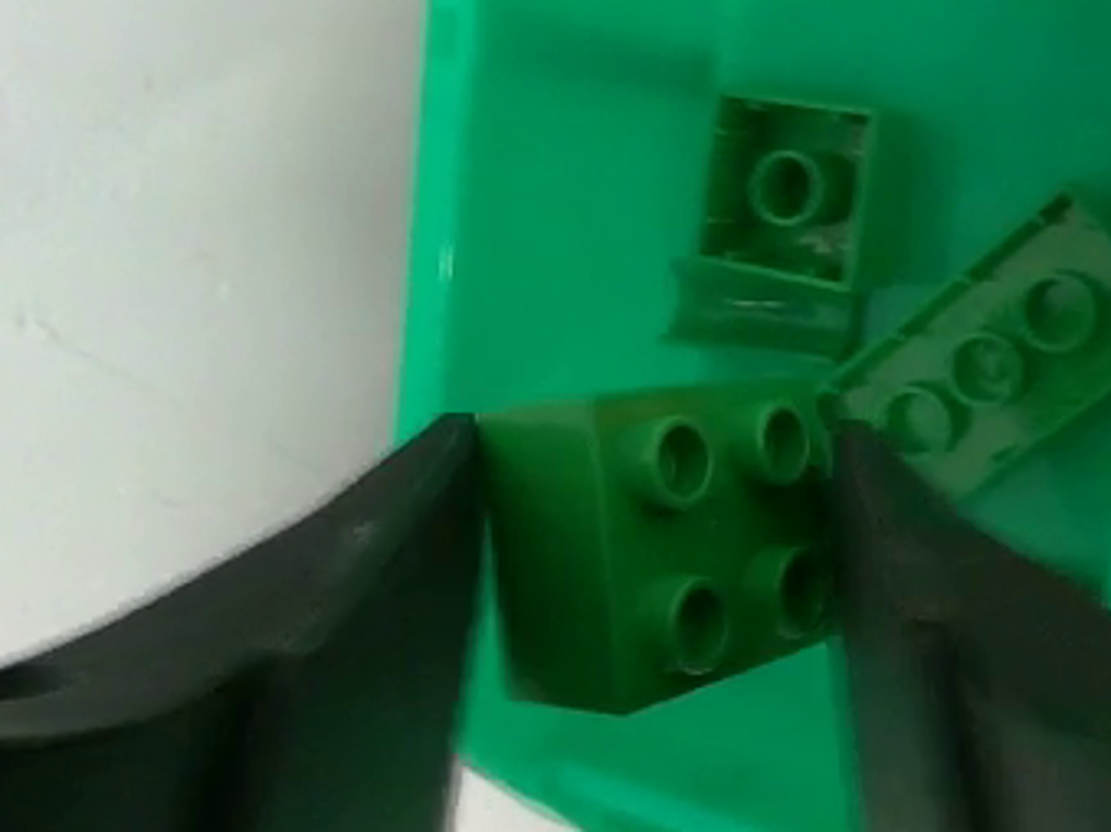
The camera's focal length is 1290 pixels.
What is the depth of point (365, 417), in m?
0.34
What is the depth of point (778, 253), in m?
0.23
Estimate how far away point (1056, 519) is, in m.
0.22
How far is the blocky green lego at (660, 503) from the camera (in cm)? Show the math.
True span ≈ 3.0 cm
Opposite edges: (649, 395), (680, 691)
Span in pixels = √((680 - 649)² + (691 - 395)²) = 298 px
Distance = focal length × true span / span in pixels = 1290 × 3.0 / 298 = 13.0 cm
